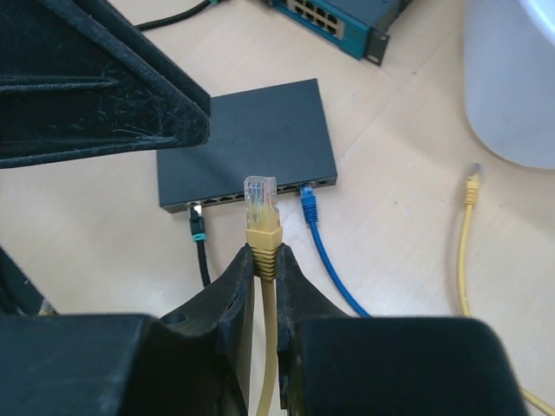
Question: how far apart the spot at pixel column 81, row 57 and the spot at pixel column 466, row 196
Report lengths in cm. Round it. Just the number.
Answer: 29

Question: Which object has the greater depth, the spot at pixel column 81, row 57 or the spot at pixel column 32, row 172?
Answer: spot at pixel column 32, row 172

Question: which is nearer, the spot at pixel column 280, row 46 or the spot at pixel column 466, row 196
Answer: spot at pixel column 466, row 196

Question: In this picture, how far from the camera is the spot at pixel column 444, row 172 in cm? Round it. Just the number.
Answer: 31

